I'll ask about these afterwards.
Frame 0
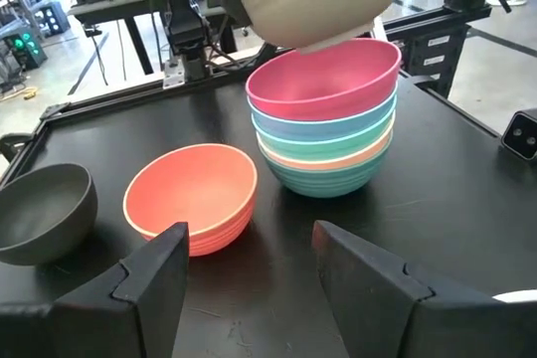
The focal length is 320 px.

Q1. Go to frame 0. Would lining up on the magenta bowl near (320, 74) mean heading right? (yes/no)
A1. yes

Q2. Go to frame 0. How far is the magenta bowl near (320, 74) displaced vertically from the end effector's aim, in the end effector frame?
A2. Jog 4.6 cm up.

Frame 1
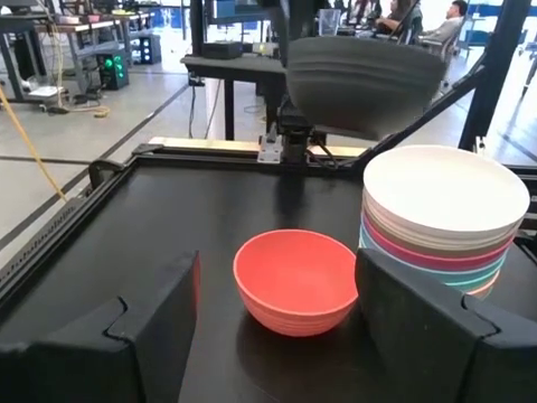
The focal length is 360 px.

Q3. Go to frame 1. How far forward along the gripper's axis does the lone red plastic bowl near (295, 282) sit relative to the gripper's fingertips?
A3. 31.1 cm forward.

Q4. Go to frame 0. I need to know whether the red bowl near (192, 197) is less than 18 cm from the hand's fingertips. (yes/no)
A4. no

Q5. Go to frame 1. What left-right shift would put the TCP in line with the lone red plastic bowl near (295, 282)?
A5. Something like 5.2 cm to the right.

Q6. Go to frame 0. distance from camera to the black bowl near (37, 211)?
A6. Estimated at 44.3 cm.

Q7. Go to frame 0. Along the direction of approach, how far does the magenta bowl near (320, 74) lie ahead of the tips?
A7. I'd say 31.6 cm.

